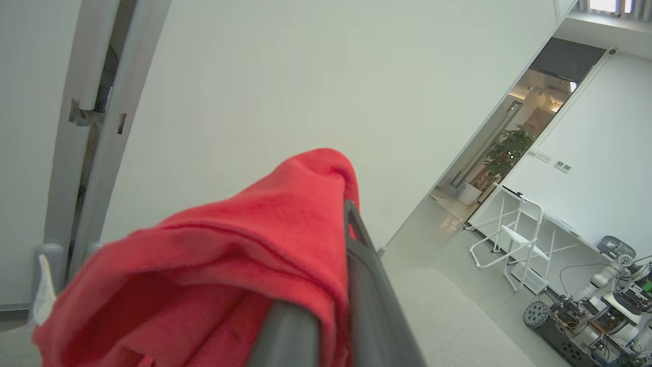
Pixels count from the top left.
Taking depth into account, what's the distance between the white folding chair at (510, 239) and the point at (422, 125)? Answer in a sentence.
The vector from the white folding chair at (510, 239) to the point at (422, 125) has a length of 2369 millimeters.
From this vantage point, how far off is the white folding chair at (510, 239)? Answer in a sentence.
In camera coordinates, the white folding chair at (510, 239) has a depth of 2455 millimeters.
quick q: the point at (442, 168) under 2000 millimeters from the cam? Answer yes or no.
Yes
Report the point-to-point distance between the point at (39, 244) and the point at (264, 167). Answer in a sentence.
The segment joining the point at (39, 244) and the point at (264, 167) has a length of 419 millimeters.
Does the point at (39, 244) lie beyond 200 millimeters of the camera? Answer yes or no.
Yes
Estimate the distance from the camera to the point at (264, 167). Answer in a sentence.
The z-distance from the camera to the point at (264, 167) is 575 millimeters.
Tell me the distance between the point at (239, 107) and the point at (118, 47). Answer in a sentence.
As the crow flies, the point at (239, 107) to the point at (118, 47) is 184 millimeters.
how far between the point at (442, 168) and the point at (531, 333)
Answer in a sentence.
The point at (442, 168) and the point at (531, 333) are 1600 millimeters apart.
